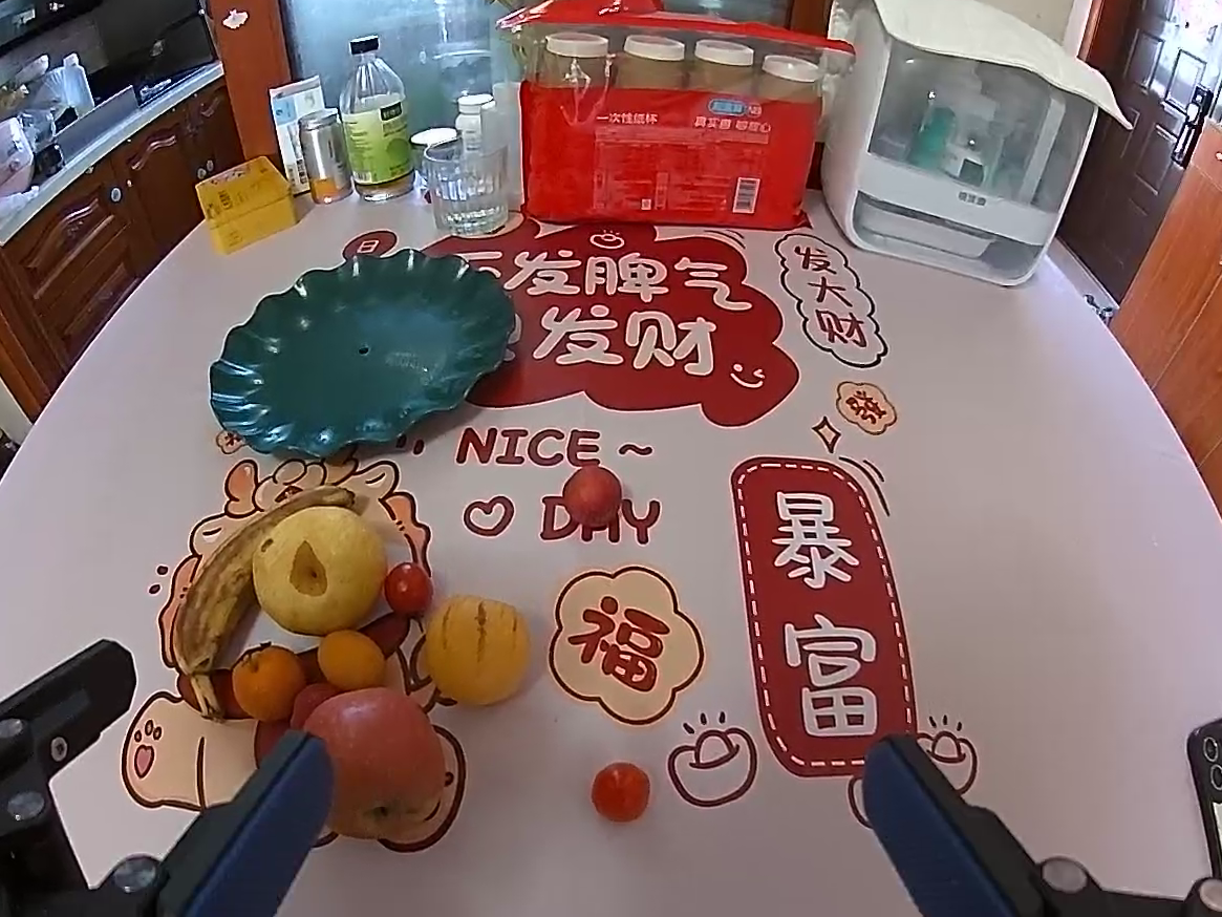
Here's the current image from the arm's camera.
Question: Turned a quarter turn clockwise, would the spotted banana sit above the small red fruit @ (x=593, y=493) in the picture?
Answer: Yes

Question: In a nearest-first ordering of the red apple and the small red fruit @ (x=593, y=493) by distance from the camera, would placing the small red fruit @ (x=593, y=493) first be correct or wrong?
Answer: Wrong

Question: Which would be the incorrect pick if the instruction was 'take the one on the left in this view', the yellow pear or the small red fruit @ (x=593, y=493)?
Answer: The small red fruit

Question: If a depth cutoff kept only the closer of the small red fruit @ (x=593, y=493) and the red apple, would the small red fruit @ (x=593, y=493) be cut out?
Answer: Yes

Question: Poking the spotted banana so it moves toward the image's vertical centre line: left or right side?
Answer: Left

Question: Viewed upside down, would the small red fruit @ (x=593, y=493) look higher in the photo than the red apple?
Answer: No

